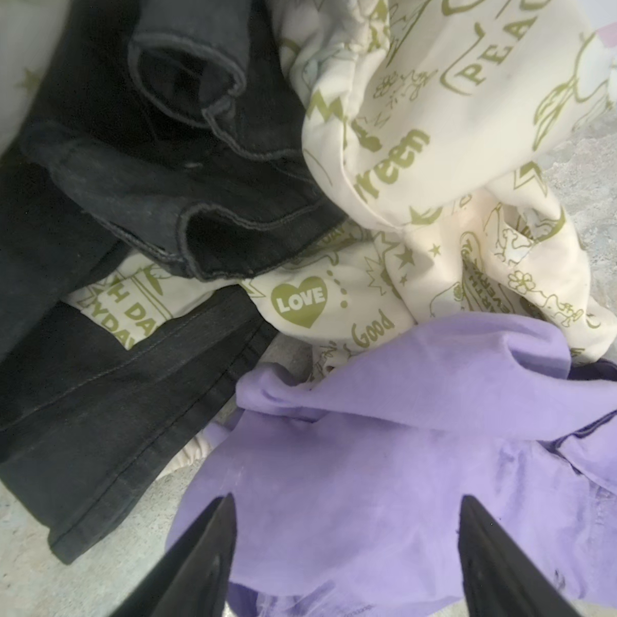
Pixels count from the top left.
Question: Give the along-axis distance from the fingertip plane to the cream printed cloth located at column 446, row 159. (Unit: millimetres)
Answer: About 64 mm along the axis.

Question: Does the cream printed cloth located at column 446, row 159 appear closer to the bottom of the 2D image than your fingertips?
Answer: No.

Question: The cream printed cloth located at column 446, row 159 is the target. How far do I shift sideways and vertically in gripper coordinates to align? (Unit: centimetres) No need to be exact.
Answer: It's 4 cm right and 8 cm up in the gripper's frame.

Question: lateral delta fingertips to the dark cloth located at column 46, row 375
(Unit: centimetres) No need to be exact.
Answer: Something like 14 cm left.

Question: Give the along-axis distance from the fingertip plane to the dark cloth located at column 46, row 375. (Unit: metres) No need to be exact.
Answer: That'd be 0.08 m.

